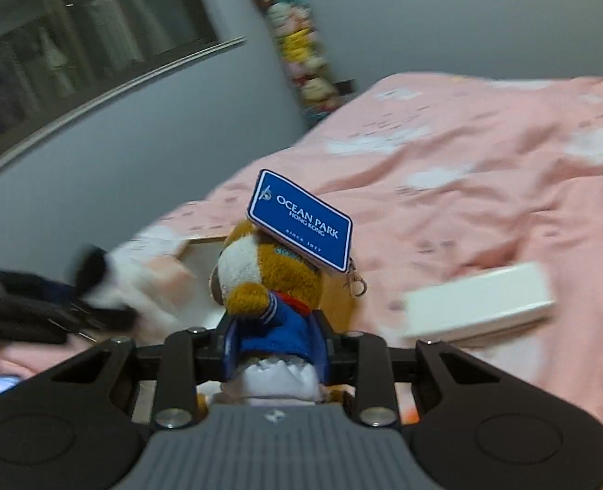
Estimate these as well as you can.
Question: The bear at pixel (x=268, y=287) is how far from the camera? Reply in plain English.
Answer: Along the camera's viewing axis, the bear at pixel (x=268, y=287) is 14.1 cm out.

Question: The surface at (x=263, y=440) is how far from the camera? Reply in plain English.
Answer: Along the camera's viewing axis, the surface at (x=263, y=440) is 5.0 cm out.

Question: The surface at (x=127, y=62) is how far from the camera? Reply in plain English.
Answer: Along the camera's viewing axis, the surface at (x=127, y=62) is 142.7 cm out.

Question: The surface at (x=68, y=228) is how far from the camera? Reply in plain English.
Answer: Along the camera's viewing axis, the surface at (x=68, y=228) is 122.7 cm out.

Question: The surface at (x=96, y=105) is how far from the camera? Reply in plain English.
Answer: Along the camera's viewing axis, the surface at (x=96, y=105) is 124.3 cm out.

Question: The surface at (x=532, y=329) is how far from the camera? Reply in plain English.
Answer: Along the camera's viewing axis, the surface at (x=532, y=329) is 28.3 cm out.

